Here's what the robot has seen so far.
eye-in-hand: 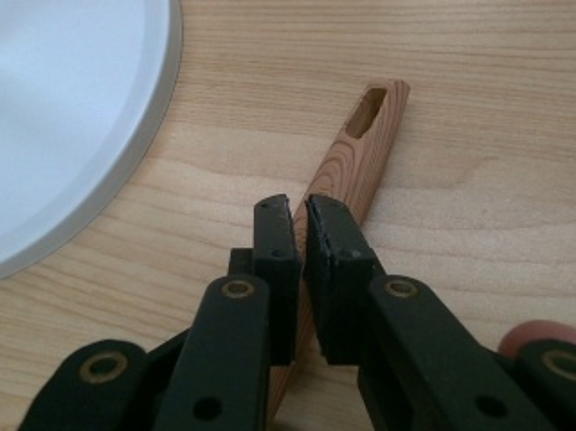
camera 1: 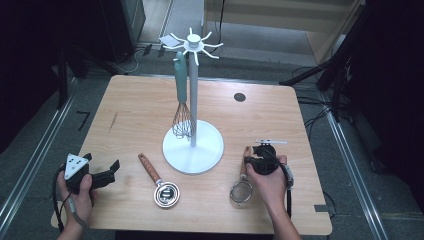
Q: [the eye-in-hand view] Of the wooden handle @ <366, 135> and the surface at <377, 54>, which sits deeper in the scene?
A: the surface at <377, 54>
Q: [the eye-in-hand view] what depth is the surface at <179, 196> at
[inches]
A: 6.0 in
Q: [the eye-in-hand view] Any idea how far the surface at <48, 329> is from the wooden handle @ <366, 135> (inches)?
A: 5.5 in
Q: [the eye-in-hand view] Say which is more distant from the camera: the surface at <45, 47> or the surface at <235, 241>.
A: the surface at <45, 47>
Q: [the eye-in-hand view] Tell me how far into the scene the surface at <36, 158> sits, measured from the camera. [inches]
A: 6.2 in
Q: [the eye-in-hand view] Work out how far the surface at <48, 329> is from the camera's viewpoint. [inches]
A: 5.8 in
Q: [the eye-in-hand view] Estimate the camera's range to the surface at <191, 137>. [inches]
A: 6.2 in
